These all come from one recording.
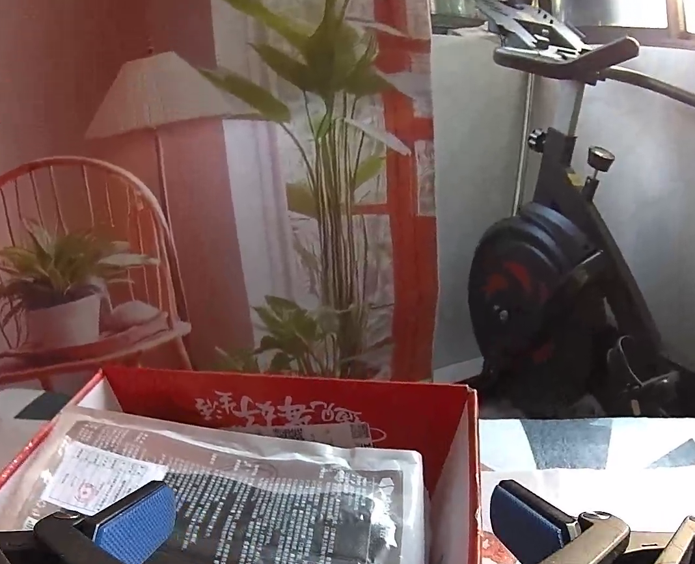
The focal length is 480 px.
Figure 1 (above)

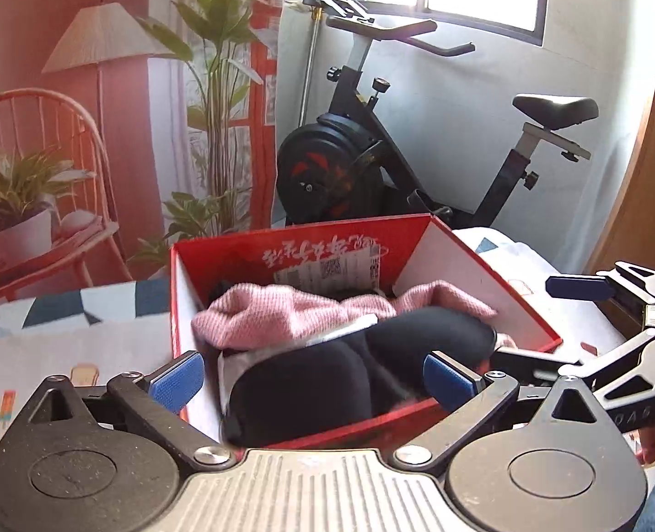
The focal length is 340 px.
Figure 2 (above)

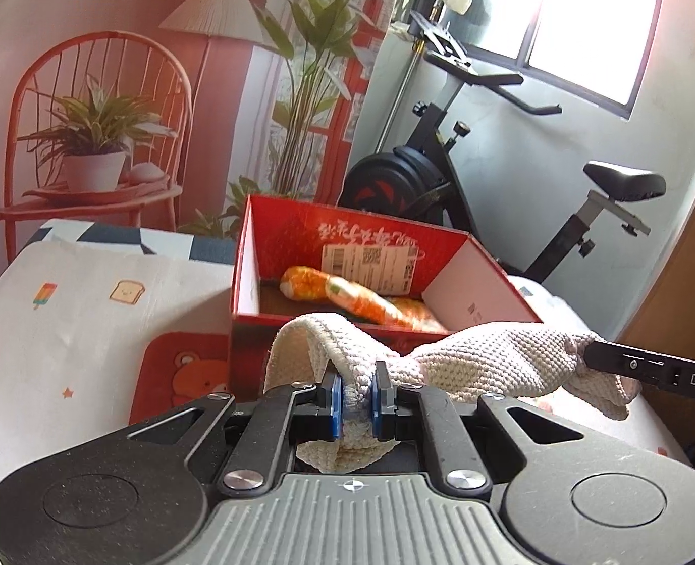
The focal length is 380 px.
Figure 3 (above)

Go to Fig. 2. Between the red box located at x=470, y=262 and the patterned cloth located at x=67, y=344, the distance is 50.6 centimeters.
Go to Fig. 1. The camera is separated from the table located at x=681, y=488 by 35.7 centimeters.
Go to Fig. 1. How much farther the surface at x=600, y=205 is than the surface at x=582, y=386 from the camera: 19.4 centimeters.
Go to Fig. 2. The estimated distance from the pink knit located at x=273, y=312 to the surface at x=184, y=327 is 7.4 centimeters.
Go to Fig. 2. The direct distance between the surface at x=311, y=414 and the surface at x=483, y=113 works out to 116.9 centimeters.
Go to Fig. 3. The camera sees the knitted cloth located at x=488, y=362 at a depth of 17.5 centimeters.
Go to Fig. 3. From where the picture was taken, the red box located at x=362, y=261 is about 50.8 centimeters away.
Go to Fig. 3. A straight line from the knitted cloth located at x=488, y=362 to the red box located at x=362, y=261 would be 34.3 centimeters long.
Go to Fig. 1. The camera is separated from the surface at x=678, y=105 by 86.9 centimeters.
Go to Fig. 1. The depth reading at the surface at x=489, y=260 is 121.9 centimeters.
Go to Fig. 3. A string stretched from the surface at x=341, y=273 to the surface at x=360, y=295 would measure 14.0 centimeters.
